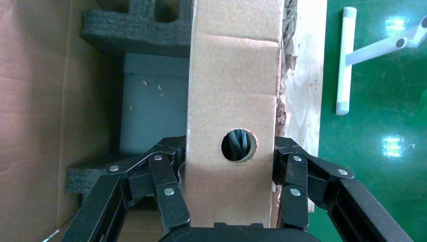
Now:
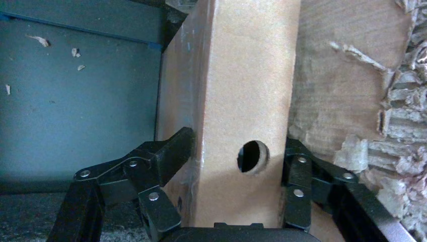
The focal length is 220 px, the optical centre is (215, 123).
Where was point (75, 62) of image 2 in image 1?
[159, 92]
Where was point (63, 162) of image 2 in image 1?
[153, 145]
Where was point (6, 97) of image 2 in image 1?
[130, 111]
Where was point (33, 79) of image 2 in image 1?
[141, 102]
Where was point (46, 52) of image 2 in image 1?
[146, 88]
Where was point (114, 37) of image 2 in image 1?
[178, 77]
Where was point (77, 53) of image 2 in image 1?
[160, 87]
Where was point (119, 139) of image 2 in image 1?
[181, 134]
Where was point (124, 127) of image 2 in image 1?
[184, 126]
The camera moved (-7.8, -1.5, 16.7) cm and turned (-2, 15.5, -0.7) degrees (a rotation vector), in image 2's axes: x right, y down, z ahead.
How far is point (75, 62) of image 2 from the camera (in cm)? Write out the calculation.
In image 1: (159, 92)
Lens distortion: small
Without the rotation = (159, 92) rotated by (2, -15.5, 0.7) degrees = (89, 79)
Parallax in y = 79 − 62 = 17 px
Pixels from centre = 79 − 123 = -44 px
Depth = (focal length × move down − pixels from centre × move ahead) / parallax = (220 × (-1.5) − (-44) × 16.7) / 17 = (-330 − (-734.8)) / 17 = 404.8 / 17 = 23.8 cm
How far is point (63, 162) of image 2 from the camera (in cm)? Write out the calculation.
In image 1: (153, 145)
Lens distortion: small
Without the rotation = (153, 145) rotated by (2, -15.5, 0.7) degrees = (82, 138)
Parallax in y = 138 − 162 = -24 px
Pixels from centre = 138 − 123 = 15 px
Depth = (focal length × move down − pixels from centre × move ahead) / parallax = (220 × (-1.5) − 15 × 16.7) / (-24) = (-330 − 250.5) / (-24) = -580.5 / (-24) = 24.2 cm
